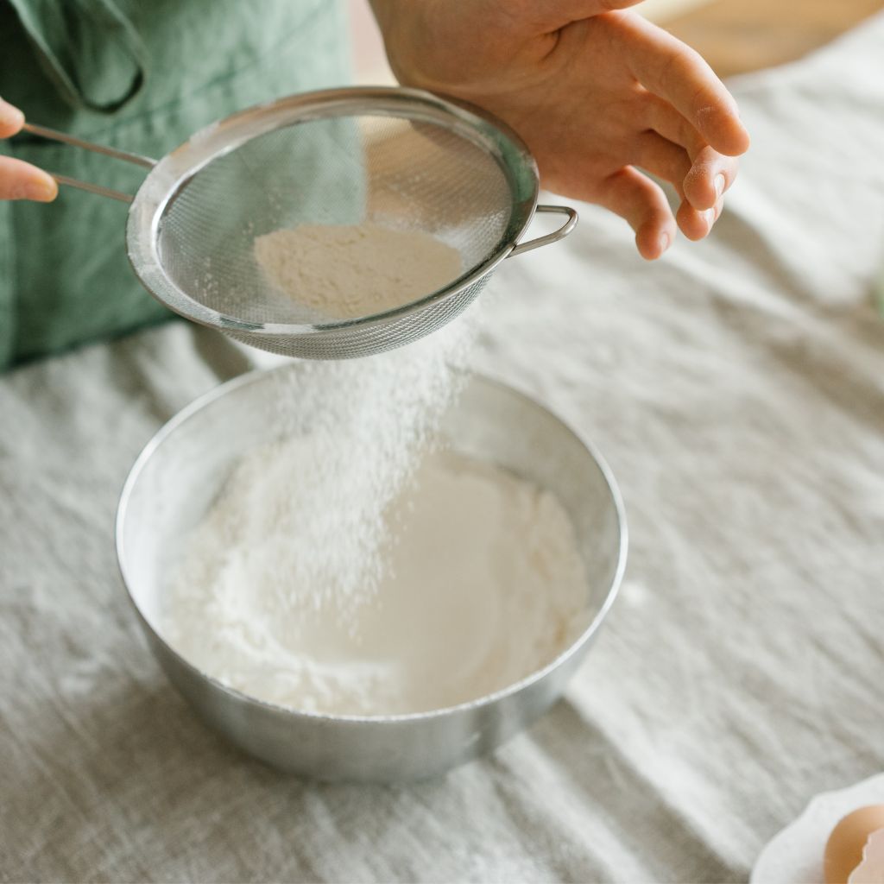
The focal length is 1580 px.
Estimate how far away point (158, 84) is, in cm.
75.6
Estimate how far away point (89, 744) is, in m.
0.655
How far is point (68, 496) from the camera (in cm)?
75.3
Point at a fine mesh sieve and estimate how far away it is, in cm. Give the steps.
Pixel: (326, 185)
Endpoints: (127, 233), (574, 211)
Size in the image = sqrt((574 - 127)**2 + (233 - 211)**2) = 448 px
True size ~ 18.9 cm
Depth = focal length * true size / size in the image = 1580 * 18.9 / 448 = 66.7 cm
